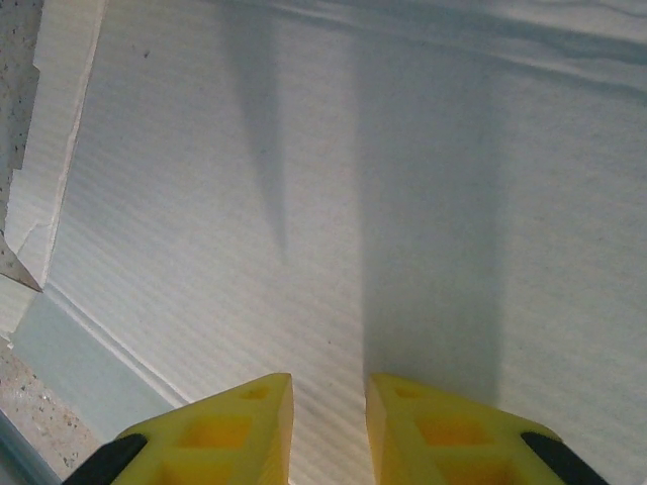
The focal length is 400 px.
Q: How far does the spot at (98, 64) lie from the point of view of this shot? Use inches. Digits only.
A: 5.5
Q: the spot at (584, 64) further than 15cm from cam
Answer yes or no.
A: no
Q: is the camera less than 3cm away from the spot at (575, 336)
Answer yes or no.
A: no
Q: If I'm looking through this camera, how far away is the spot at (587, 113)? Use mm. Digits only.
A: 74
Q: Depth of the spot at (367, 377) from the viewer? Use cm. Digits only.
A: 9.6
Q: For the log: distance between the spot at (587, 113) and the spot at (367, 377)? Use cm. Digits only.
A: 7.3
